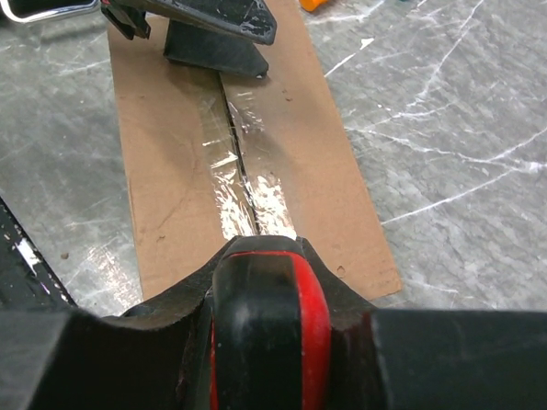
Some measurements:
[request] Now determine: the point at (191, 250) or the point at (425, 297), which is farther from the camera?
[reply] point at (425, 297)
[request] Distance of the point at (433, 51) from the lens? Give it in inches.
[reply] 16.7
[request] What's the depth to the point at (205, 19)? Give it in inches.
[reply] 7.1
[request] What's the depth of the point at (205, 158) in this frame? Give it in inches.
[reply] 10.3
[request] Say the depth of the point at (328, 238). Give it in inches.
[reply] 9.5
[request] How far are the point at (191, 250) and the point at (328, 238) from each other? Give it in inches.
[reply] 3.6
